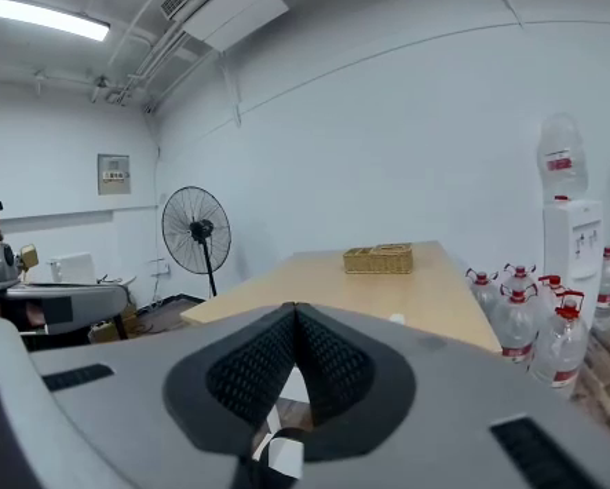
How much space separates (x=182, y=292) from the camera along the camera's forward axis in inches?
126.82

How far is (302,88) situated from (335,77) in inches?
12.66

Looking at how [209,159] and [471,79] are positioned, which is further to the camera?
[209,159]

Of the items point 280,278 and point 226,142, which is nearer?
point 280,278

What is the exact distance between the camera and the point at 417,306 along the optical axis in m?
0.606

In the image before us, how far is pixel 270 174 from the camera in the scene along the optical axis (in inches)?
74.38

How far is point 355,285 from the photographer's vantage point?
866mm

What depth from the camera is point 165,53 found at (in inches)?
61.59

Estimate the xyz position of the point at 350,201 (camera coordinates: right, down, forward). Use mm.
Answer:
(361, -330, 1599)

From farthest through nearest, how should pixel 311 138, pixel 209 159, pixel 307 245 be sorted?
pixel 209 159 → pixel 307 245 → pixel 311 138

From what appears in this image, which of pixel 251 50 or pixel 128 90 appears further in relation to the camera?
pixel 128 90

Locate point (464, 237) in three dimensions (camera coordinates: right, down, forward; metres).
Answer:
(1.106, -0.010, 1.266)

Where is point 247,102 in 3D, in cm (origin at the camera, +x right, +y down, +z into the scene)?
(-61.4, -148.4, 183.4)

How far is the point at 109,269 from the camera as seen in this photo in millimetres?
2430

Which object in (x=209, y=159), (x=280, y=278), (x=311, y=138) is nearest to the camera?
(x=280, y=278)

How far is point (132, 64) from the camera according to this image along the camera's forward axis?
1.619 meters

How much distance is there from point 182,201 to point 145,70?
6.863 feet

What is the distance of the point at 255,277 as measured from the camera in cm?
120.4

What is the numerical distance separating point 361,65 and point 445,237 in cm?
147.1

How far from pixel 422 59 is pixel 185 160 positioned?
297.8 centimetres

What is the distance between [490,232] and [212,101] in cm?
309.6

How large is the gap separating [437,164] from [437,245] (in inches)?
22.58

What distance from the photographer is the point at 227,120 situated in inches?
78.90
